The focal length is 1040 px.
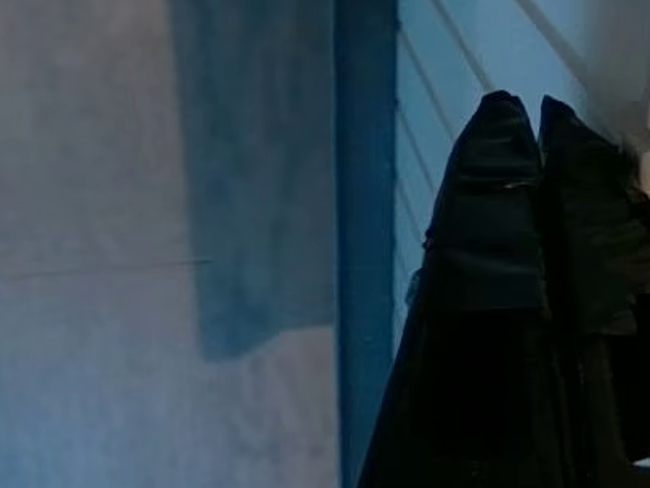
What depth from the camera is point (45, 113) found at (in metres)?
0.541

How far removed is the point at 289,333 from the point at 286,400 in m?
0.053

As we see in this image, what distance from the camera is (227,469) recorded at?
0.686 meters

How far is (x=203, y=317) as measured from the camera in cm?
62.0

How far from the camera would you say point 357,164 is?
0.578m

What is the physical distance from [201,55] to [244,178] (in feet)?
0.249

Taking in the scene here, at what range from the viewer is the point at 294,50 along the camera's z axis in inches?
21.23

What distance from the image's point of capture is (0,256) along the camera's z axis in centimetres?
58.0

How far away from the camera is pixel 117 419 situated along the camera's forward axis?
651 mm

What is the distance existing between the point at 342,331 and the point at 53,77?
0.229 meters

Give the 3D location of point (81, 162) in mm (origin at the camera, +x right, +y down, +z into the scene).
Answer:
(-127, -43, 558)

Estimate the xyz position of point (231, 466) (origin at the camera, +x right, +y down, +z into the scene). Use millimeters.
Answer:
(-58, 143, 686)

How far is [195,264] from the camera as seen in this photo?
60.1 centimetres

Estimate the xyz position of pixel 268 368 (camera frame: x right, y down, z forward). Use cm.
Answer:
(-3.3, 7.6, 64.8)

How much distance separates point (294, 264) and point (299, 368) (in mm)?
77

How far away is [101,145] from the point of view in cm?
55.4
